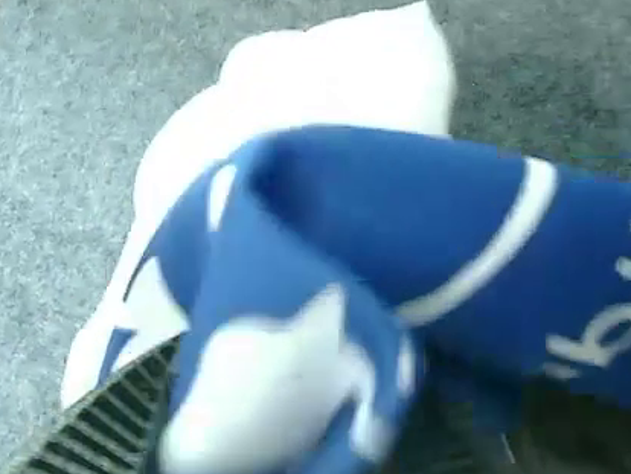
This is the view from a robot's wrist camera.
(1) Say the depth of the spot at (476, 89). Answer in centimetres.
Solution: In this image, the depth of the spot at (476, 89) is roughly 31.0 cm.
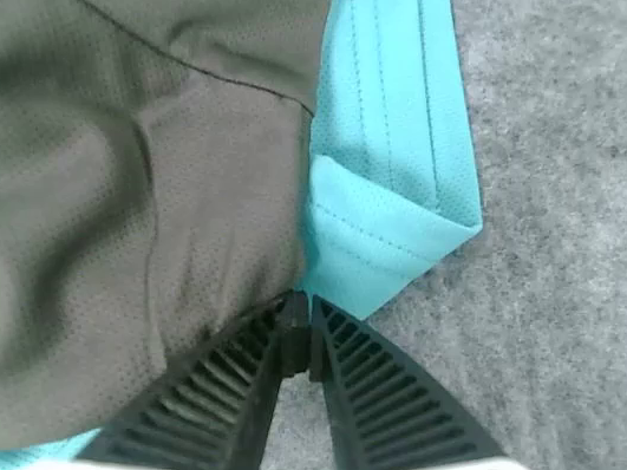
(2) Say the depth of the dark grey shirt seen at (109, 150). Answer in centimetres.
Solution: In this image, the depth of the dark grey shirt seen at (109, 150) is roughly 14.0 cm.
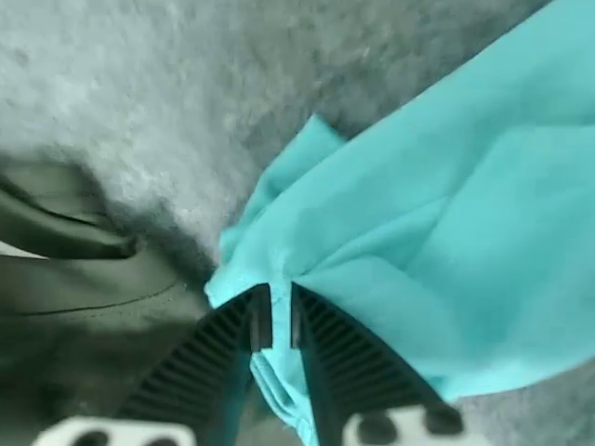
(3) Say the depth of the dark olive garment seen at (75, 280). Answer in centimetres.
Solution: In this image, the depth of the dark olive garment seen at (75, 280) is roughly 14.1 cm.
